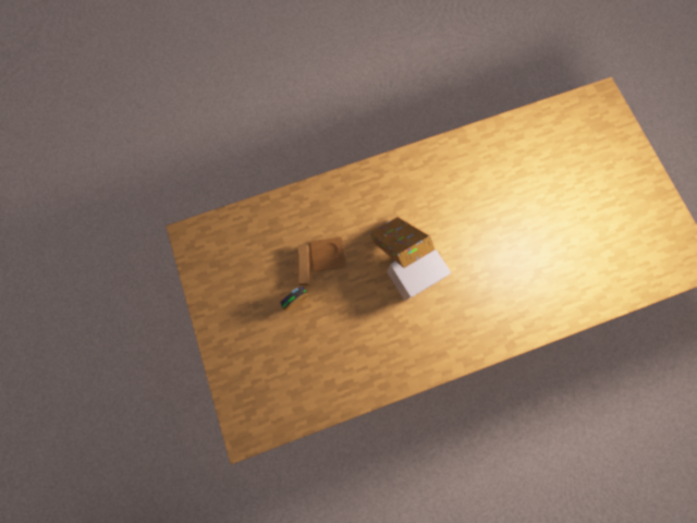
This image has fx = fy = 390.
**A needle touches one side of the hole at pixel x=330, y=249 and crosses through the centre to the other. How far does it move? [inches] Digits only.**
1.7

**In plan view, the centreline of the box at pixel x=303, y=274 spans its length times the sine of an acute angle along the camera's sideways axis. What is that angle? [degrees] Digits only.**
1

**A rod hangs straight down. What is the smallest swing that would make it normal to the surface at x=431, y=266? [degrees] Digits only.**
0

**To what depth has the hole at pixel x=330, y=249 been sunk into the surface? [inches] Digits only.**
0.3

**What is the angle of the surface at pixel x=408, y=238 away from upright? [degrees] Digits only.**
38

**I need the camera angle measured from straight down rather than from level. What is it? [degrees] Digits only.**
12

